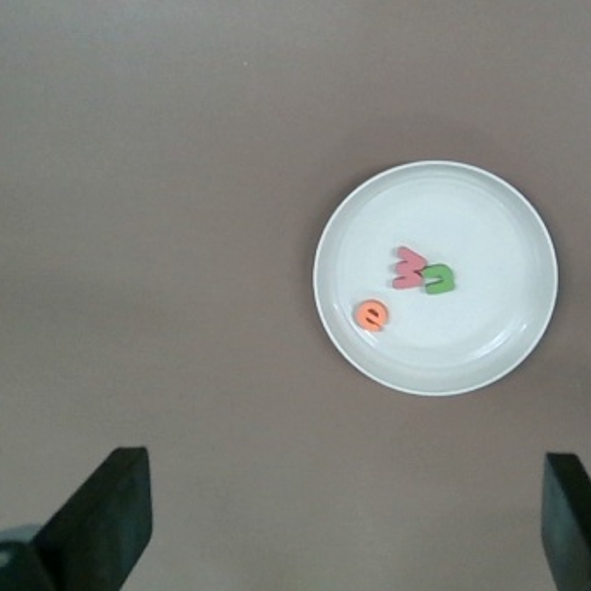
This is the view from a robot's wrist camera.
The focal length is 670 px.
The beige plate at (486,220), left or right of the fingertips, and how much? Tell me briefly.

Something like 88 mm right.

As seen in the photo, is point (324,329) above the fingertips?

Yes.

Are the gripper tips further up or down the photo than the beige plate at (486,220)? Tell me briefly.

The gripper tips are further down in the photo.

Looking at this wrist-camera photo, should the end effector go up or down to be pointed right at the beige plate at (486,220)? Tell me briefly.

Move up in the image.

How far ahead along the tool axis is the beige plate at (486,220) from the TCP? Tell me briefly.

391 mm more.

